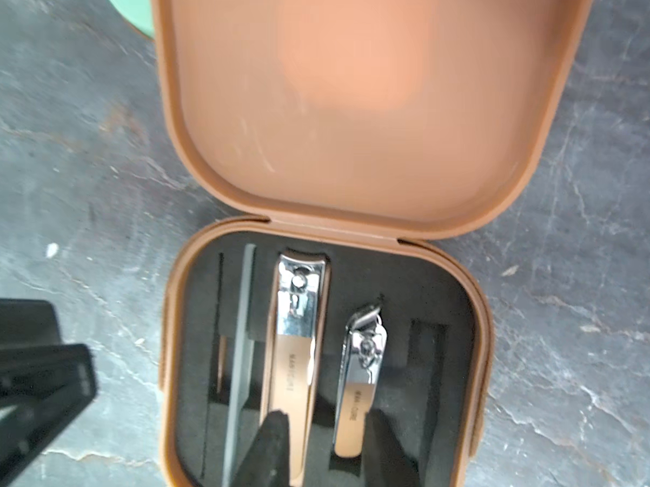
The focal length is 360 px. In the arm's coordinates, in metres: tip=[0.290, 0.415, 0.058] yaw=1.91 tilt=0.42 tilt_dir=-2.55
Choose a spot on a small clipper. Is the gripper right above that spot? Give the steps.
Small clipper: pixel (366, 334)
Spot straight below the gripper: (340, 383)
Gap right in the image ≈ 0.009 m
Gap up in the image ≈ 0.018 m
Image right, in the arm's axes = (cos(yaw), sin(yaw)) = (cos(1.91), sin(1.91)) = (-0.333, 0.943)
Image up, in the arm's axes = (-sin(yaw), cos(yaw)) = (-0.943, -0.333)
Move = gap right * image right + gap up * image up = 0.009 * (-0.333, 0.943) + 0.018 * (-0.943, -0.333) = (-0.020, 0.002) m
Goal = tip + move = (0.290, 0.415) + (-0.020, 0.002) = (0.270, 0.417) m
Length of the move = sqrt((-0.020)^2 + 0.002^2) = 0.02010 m
Lined up (within 0.02 m)? 0.02010 >= 0.02, so no
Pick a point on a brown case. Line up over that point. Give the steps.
Brown case: pixel (366, 48)
Spot straight below the gripper: (340, 383)
Gap right in the image ≈ 0.009 m
Gap up in the image ≈ 0.098 m
Image right, in the arm's axes = (cos(yaw), sin(yaw)) = (cos(1.91), sin(1.91)) = (-0.333, 0.943)
Image up, in the arm's axes = (-sin(yaw), cos(yaw)) = (-0.943, -0.333)
Move = gap right * image right + gap up * image up = 0.009 * (-0.333, 0.943) + 0.098 * (-0.943, -0.333) = (-0.095, -0.024) m
Goal = tip + move = (0.290, 0.415) + (-0.095, -0.024) = (0.195, 0.391) m
Length of the move = sqrt((-0.095)^2 + (-0.024)^2) = 0.098 m
Lined up already (within 0.02 m)? 0.098 >= 0.02, so no
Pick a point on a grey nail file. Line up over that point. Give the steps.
Grey nail file: pixel (244, 347)
Spot straight below the gripper: (340, 383)
Gap right in the image ≈ -0.034 m
Gap up in the image ≈ 0.012 m
Image right, in the arm's axes = (cos(yaw), sin(yaw)) = (cos(1.91), sin(1.91)) = (-0.333, 0.943)
Image up, in the arm's axes = (-sin(yaw), cos(yaw)) = (-0.943, -0.333)
Move = gap right * image right + gap up * image up = -0.034 * (-0.333, 0.943) + 0.012 * (-0.943, -0.333) = (0.000, -0.036) m
Goal = tip + move = (0.290, 0.415) + (0.000, -0.036) = (0.290, 0.379) m
Length of the move = sqrt(0.000^2 + (-0.036)^2) = 0.036 m
Lined up already (within 0.02 m)? 0.036 >= 0.02, so no
